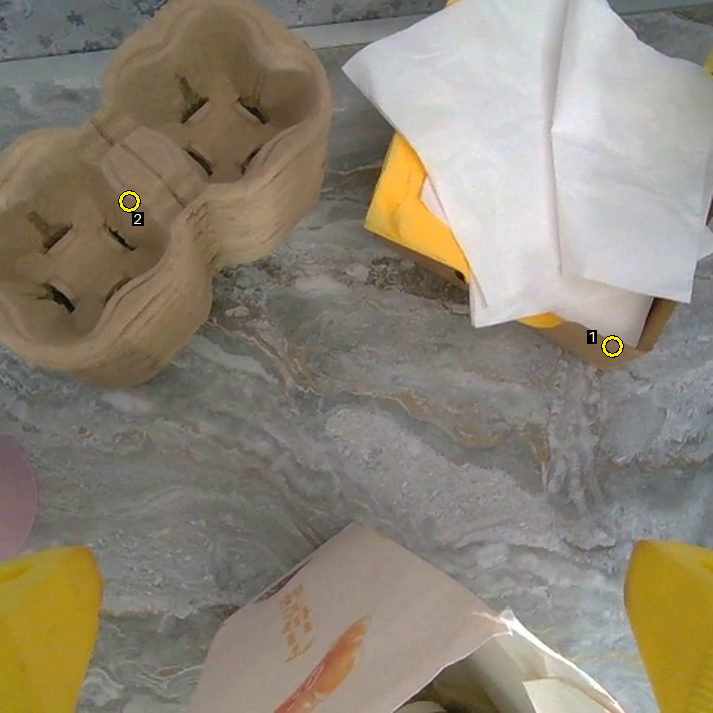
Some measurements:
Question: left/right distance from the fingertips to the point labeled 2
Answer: left: 11.4 centimeters

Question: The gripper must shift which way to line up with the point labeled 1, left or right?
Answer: right

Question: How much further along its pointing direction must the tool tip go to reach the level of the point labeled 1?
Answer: roughly 30.1 centimeters

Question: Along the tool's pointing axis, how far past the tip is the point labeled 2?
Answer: roughly 22.3 centimeters

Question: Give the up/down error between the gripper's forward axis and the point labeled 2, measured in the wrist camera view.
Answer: up: 1.8 centimeters

